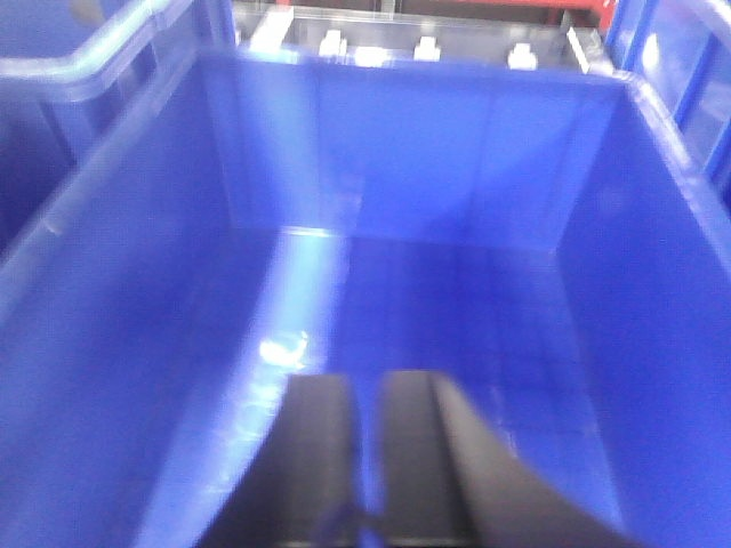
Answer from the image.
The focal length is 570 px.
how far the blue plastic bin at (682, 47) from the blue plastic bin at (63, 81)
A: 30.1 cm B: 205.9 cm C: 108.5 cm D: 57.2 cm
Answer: D
